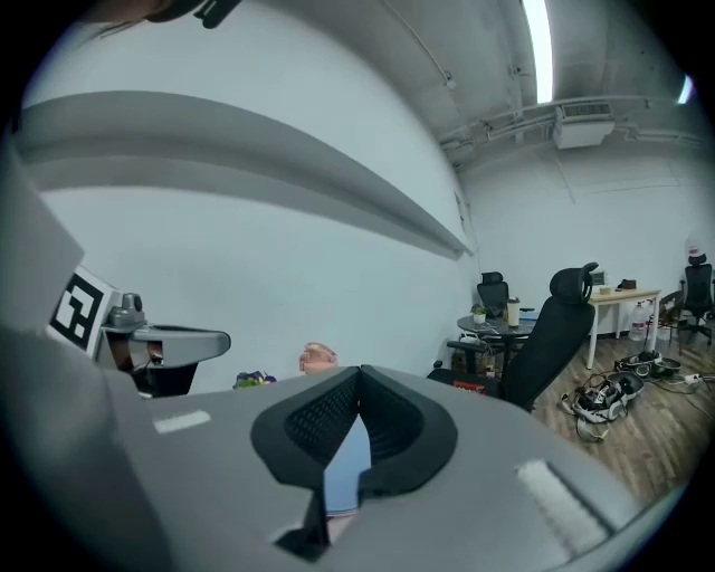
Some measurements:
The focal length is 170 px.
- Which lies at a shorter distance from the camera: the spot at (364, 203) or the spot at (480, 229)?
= spot at (364, 203)
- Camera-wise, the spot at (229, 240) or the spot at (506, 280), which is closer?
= spot at (229, 240)
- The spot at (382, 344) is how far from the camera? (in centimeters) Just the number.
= 76.3
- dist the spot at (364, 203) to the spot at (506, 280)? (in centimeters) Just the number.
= 257.7
